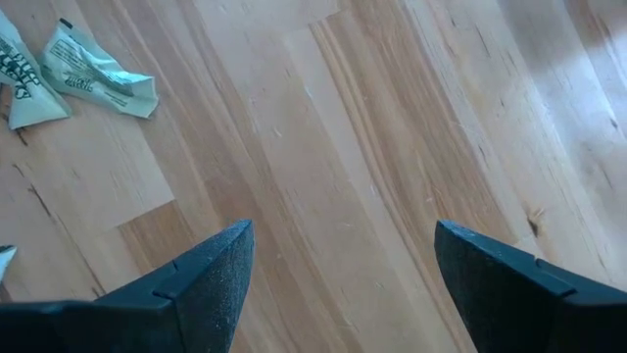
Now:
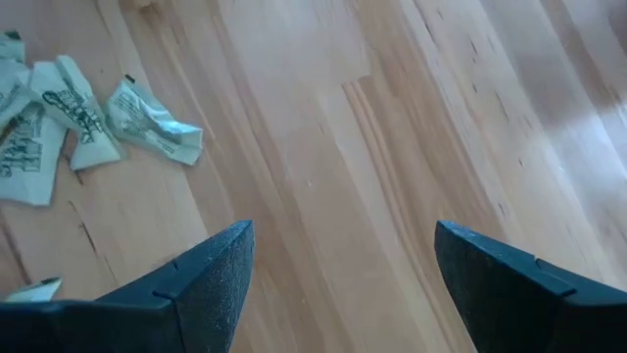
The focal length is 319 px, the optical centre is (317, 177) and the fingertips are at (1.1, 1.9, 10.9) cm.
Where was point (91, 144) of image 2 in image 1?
[29, 99]
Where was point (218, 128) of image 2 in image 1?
[173, 77]
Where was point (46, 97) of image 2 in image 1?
out of view
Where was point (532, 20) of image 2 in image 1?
out of view
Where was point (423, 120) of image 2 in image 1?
[398, 59]
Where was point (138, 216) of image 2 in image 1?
[93, 176]
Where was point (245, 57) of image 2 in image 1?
out of view
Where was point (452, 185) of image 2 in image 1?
[430, 129]
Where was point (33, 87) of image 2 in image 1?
out of view
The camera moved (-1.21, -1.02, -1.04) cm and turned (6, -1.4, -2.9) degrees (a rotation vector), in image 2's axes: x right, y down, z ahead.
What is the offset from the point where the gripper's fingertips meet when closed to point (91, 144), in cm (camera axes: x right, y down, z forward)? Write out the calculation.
Match in image 1: (29, 99)
Lens distortion: small
With the camera's turn undone = (29, 99) rotated by (-6, 1.4, 2.9) degrees = (52, 121)
Shift in x = 52 - 91 = -39 px
Pixels from centre = 52 - 317 = -265 px
Depth = (focal length * move right - pixels from centre * move ahead) / shift = (319 * (-1.21) - (-265) * (-1.04)) / (-39) = (-385.99 - 275.6) / (-39) = -661.59 / (-39) = 17.0 cm
Right of the camera ~ -12.2 cm
Down from the camera ~ -1.8 cm
From the fingertips = (right, down, depth) - fingertips = (-12.2, -1.8, 17.0) - (1.1, 1.9, 10.9) = (-13.3, -3.7, 6.1) cm
Would closing now pinch that exact spot? no
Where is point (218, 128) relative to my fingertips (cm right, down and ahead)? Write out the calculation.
Match in image 1: (173, 77)
Lens distortion: small
With the camera's turn undone = (173, 77) rotated by (-6, 1.4, 2.9) degrees = (190, 107)
Shift in x = 190 - 218 = -28 px
Pixels from centre = 190 - 317 = -127 px
Depth = (focal length * move right - pixels from centre * move ahead) / shift = (319 * (-1.21) - (-127) * (-1.04)) / (-28) = (-385.99 - 132.08) / (-28) = -518.07 / (-28) = 18.5 cm
Right of the camera = (x - centre x) * depth / focal length = (218 - 317) * 18.5 / 319 = -5.7 cm
Down from the camera = (y - centre y) * depth / focal length = (128 - 177) * 18.5 / 319 = -2.8 cm
From the fingertips = (right, down, depth) - fingertips = (-5.7, -2.8, 18.5) - (1.1, 1.9, 10.9) = (-6.8, -4.7, 7.6) cm
Would closing now pinch that exact spot? no
